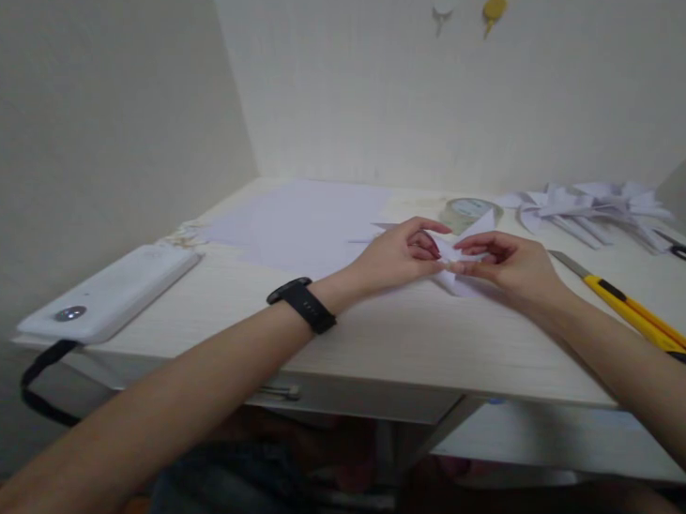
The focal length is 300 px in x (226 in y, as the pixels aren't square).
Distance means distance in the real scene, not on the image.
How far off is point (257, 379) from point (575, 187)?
0.60 meters

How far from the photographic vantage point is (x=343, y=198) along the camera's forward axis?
57.6cm

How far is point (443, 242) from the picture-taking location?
0.32m

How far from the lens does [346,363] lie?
29.2 cm

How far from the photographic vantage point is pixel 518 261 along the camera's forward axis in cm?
26.8

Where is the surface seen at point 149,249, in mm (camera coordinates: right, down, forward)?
(-218, -14, 372)

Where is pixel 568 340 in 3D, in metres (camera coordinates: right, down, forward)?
(0.205, 0.101, 0.254)

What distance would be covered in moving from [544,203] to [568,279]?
208mm

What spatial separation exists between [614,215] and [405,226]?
0.41 metres

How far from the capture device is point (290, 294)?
26.4 cm

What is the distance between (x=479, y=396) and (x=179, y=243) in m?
0.41

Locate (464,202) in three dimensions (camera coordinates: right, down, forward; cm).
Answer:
(20.4, -12.1, 46.4)

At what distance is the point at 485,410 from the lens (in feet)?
1.65

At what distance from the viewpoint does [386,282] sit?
0.27 metres

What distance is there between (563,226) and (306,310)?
46.4 centimetres

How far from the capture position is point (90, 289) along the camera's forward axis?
0.32m

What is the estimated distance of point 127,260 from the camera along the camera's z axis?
1.159ft
